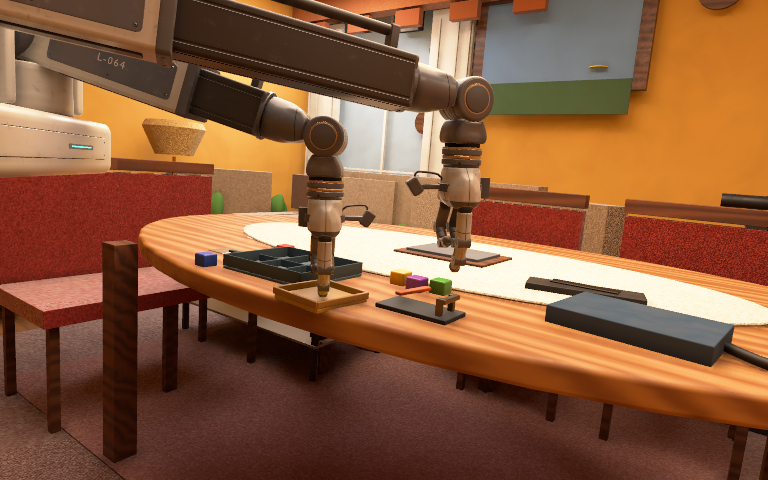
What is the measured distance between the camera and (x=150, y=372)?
6.905 ft

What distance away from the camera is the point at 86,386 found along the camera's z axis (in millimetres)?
1937

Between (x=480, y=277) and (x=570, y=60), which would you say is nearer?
(x=480, y=277)

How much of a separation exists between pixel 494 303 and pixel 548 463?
1.06 meters

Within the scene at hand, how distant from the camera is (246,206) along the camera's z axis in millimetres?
3963

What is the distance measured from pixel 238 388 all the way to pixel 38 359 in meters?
0.94

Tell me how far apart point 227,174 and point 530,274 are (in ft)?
10.51

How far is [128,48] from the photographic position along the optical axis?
53.2 cm

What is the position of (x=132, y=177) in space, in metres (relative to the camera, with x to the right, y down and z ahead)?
(-1.078, -0.268, 2.095)

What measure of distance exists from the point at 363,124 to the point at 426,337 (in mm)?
3931

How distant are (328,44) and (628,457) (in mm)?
1776

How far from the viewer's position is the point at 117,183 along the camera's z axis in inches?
80.63

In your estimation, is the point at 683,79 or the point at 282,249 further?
the point at 683,79

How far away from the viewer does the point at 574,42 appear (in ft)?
10.57

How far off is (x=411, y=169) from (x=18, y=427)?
10.378 ft

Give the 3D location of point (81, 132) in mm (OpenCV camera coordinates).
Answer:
(-475, -169, 768)

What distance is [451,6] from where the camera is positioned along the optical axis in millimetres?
3538

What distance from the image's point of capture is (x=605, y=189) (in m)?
3.31

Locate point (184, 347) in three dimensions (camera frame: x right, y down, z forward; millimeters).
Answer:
(-982, 529, 2408)

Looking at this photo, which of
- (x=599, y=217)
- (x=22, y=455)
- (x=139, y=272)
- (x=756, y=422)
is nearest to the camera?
(x=756, y=422)

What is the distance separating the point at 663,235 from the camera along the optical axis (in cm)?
164.5

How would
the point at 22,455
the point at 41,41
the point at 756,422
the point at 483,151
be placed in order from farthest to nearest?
the point at 483,151 → the point at 22,455 → the point at 41,41 → the point at 756,422

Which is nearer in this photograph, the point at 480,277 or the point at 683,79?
the point at 480,277
